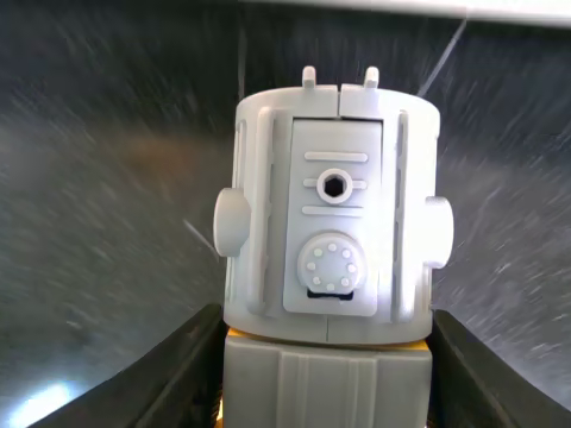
Question: Camera distance of the white robot toy at (332,232) in millimeters?
Answer: 75 mm

Question: How much extra distance from the camera does the spot at (73,259) have compared with the spot at (325,265) in millimeters?
Answer: 125 mm

Question: What's the z-distance of the spot at (112,156) from the camera in millimeters?
Answer: 208 mm

Question: What is the depth value of the spot at (460,62) in millimeters?
Answer: 205 mm

Question: Where along the depth axis is the spot at (534,144), counting from the camera in millimeters?
Answer: 192 mm

Question: Camera distance of the spot at (369,181) in millimeters?
Answer: 76 mm

